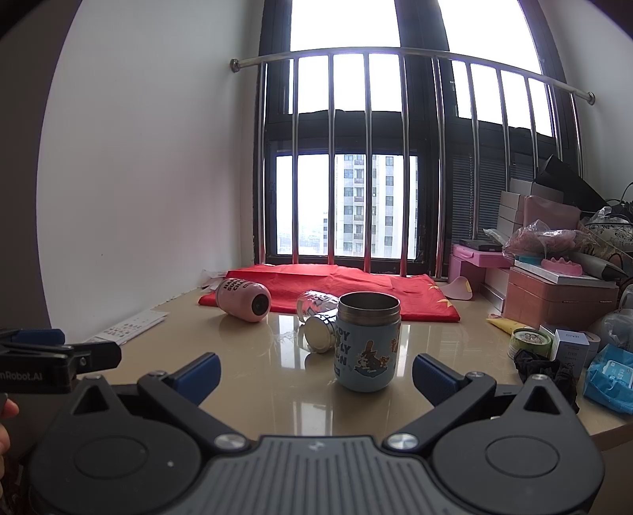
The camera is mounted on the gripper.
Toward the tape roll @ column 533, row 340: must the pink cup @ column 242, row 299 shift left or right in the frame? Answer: Right
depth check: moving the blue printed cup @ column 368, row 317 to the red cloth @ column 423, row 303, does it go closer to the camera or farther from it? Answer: Farther
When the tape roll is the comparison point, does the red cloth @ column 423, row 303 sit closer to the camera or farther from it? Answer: Farther
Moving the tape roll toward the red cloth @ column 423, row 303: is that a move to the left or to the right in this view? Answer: Left
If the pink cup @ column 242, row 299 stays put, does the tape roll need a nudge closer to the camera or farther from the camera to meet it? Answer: Farther
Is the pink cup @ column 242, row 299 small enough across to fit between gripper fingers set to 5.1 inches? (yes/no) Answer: Yes
